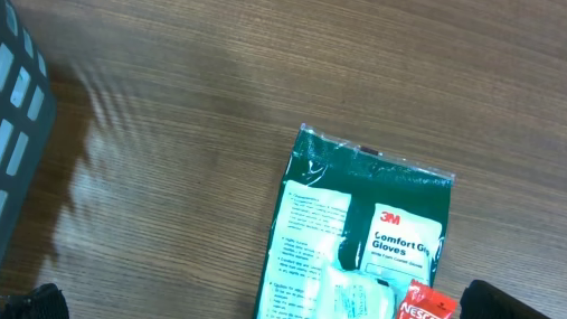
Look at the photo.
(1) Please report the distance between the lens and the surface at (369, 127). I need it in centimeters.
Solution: About 31.7 centimeters.
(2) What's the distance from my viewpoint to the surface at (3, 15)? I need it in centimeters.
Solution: Looks like 18.0 centimeters.
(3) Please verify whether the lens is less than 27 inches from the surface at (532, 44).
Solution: yes
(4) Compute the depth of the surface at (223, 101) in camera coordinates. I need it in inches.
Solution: I'd say 11.8 inches.
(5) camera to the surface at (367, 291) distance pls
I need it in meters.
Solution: The depth is 0.235 meters.
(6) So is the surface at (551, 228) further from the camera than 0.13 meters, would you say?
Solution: yes
